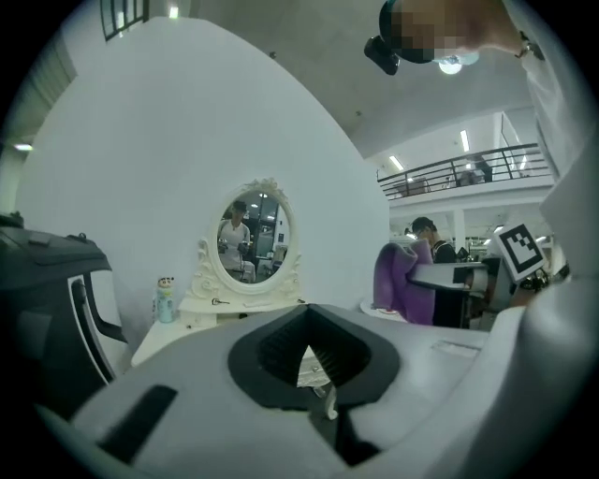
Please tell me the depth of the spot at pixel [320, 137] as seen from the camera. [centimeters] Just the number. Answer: 114.9
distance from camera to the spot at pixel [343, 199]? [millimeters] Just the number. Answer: 1250
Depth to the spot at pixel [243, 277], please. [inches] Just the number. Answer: 31.3
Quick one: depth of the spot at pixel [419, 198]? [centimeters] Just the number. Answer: 276.7
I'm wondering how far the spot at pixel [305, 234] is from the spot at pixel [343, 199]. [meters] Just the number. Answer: 0.540
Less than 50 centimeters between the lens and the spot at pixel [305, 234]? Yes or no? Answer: No
